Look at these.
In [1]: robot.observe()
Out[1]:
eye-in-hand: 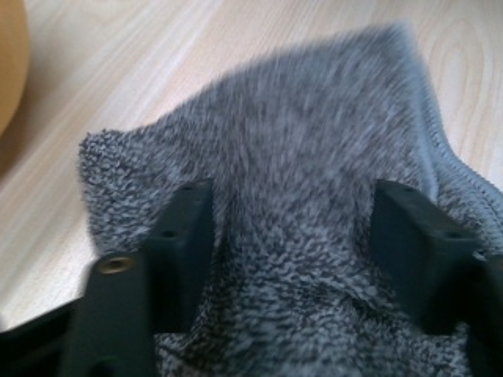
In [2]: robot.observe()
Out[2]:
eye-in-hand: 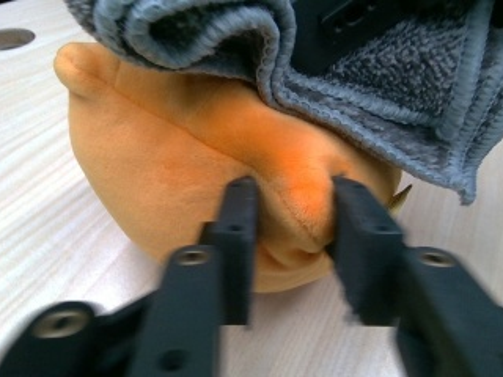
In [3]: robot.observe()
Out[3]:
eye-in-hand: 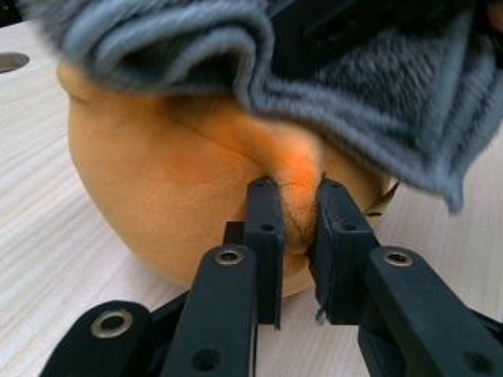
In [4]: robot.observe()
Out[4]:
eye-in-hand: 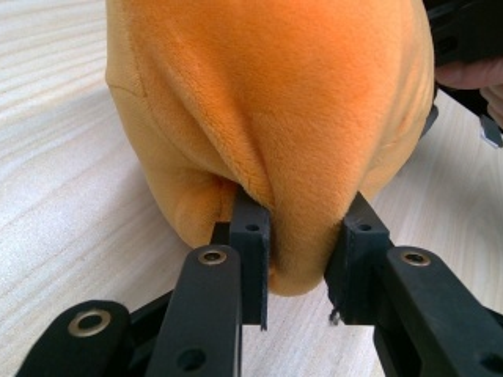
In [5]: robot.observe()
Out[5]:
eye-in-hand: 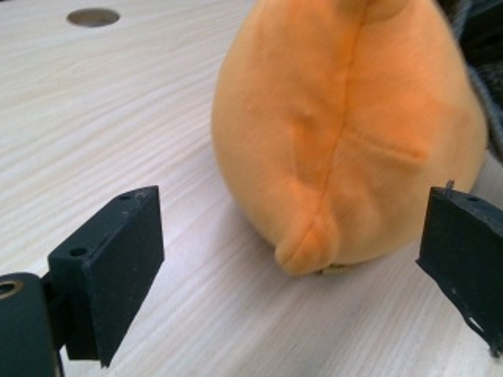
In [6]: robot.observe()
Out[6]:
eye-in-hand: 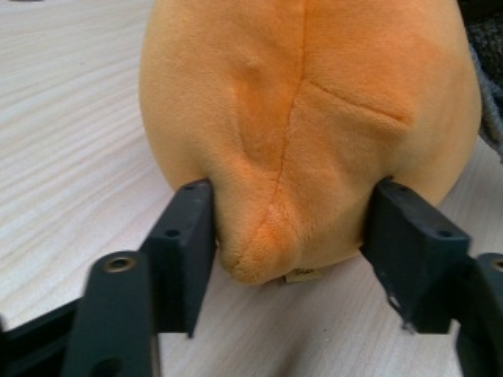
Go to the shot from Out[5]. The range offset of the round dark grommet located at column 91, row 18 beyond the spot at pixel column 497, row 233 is 0.284 m.
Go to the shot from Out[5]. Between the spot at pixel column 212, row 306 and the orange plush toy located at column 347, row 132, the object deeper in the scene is the spot at pixel column 212, row 306.
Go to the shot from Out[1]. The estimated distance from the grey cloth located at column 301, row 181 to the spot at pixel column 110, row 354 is 0.079 m.
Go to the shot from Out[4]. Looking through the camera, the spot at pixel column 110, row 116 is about 0.171 m away.
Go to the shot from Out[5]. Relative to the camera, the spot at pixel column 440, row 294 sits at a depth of 0.164 m.
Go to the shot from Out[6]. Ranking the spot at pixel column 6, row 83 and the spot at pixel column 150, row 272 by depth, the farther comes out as the spot at pixel column 6, row 83.
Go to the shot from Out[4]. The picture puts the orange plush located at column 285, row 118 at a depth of 0.085 m.
